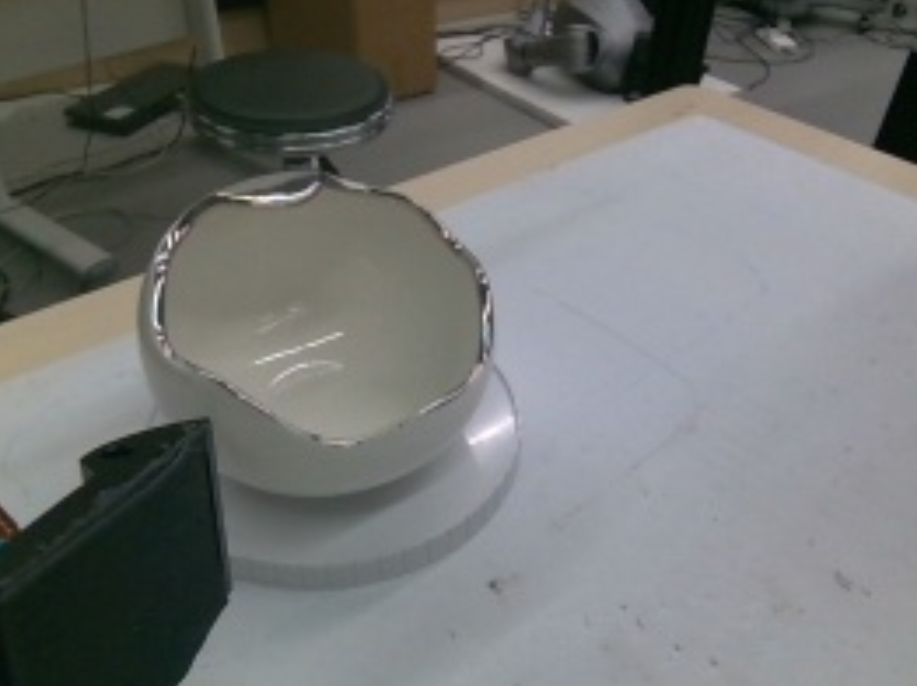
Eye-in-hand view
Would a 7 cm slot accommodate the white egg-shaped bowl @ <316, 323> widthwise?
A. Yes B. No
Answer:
B. No
